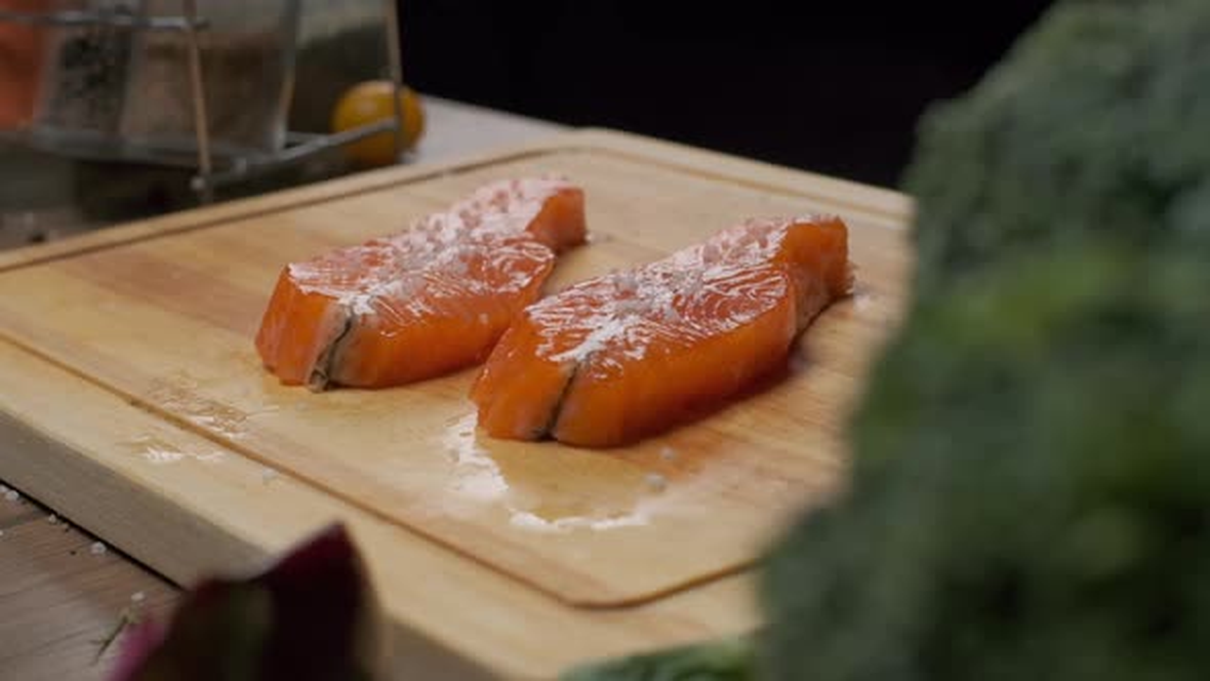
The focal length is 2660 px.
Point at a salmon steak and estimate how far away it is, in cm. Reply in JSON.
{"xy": [661, 335], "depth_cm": 76.2}
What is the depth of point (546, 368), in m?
0.744
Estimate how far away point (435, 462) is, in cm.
72.8
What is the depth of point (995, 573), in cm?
47.5
